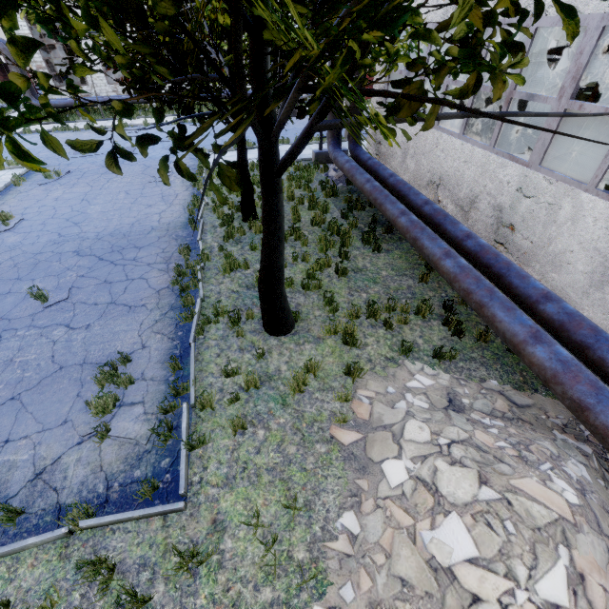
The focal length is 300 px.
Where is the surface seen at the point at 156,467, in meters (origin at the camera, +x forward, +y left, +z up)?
(4.78, 2.32, -2.56)

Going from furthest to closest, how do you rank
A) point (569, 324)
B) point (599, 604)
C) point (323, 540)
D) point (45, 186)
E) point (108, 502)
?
point (45, 186), point (569, 324), point (108, 502), point (323, 540), point (599, 604)

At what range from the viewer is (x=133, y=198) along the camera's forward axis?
1282cm

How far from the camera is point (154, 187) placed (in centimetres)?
1366

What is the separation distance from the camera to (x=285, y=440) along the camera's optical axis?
5062 mm

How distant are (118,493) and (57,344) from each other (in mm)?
3987

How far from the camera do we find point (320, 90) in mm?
1318

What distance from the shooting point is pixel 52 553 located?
4.00m

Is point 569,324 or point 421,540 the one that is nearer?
point 421,540

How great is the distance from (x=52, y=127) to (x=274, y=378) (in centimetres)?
2782

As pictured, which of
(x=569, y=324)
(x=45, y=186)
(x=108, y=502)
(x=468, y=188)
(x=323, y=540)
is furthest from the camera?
(x=45, y=186)

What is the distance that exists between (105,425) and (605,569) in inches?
266

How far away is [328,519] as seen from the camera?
13.9ft

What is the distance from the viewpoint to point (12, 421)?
17.7 feet

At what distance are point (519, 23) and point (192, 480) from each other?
6.26 meters

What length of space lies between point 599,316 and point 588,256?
1.17m

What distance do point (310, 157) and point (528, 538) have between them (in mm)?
16591

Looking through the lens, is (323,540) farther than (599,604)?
Yes

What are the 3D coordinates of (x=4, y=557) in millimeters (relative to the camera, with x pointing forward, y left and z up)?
(3979, 3923, -3301)

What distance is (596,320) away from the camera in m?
5.91

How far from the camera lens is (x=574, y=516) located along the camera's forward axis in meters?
3.42

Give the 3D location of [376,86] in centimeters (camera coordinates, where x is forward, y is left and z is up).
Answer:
(1280, -302, 918)

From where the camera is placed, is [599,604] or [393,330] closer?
[599,604]
